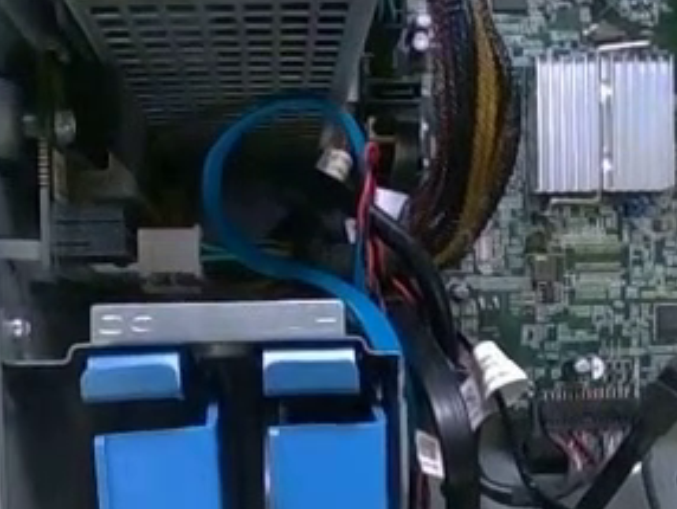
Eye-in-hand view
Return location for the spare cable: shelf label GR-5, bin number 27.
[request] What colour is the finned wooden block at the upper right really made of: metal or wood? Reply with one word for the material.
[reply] Metal
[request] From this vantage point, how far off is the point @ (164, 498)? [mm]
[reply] 157 mm
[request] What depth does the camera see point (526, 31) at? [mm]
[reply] 310 mm
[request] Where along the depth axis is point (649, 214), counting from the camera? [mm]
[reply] 308 mm
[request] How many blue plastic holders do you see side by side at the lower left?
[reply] Two
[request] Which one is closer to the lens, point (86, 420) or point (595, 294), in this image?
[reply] point (86, 420)
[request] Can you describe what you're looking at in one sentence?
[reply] I see the inside of a computer case, with blue plastic drive holders at the lower left, bundled cables in the middle and a green circuit board with a silver heatsink on the right.
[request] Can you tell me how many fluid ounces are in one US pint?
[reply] 16 fluid ounces
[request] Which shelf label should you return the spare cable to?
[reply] The spare cable should go to the shelf labelled GR-5.
